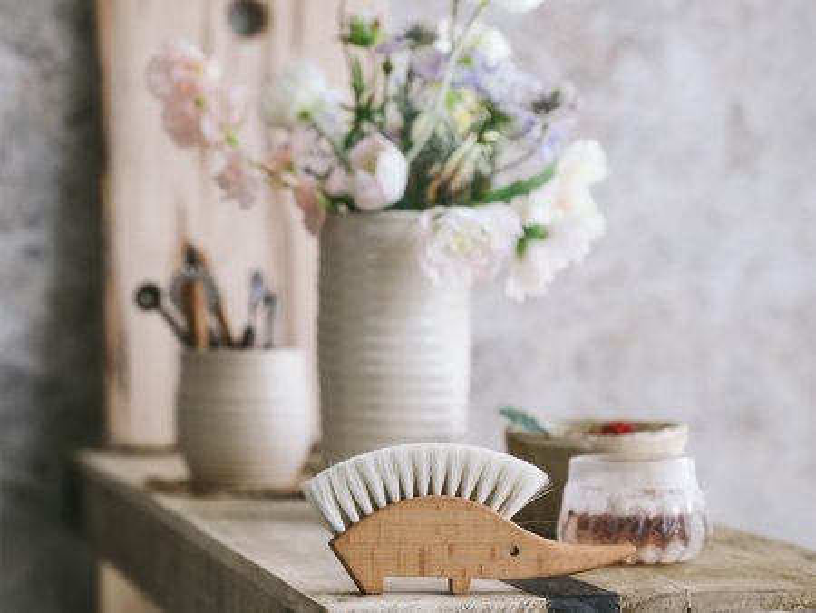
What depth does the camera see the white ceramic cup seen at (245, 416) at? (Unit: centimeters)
190.3 centimeters
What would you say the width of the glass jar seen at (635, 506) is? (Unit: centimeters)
9.7 centimeters
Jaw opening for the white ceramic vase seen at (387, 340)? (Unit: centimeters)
11.6 centimeters
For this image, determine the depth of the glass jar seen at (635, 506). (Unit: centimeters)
153.5 centimeters
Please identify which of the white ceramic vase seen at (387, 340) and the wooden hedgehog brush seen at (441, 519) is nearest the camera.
the wooden hedgehog brush
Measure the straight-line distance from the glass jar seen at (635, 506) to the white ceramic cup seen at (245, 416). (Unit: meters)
0.467 meters
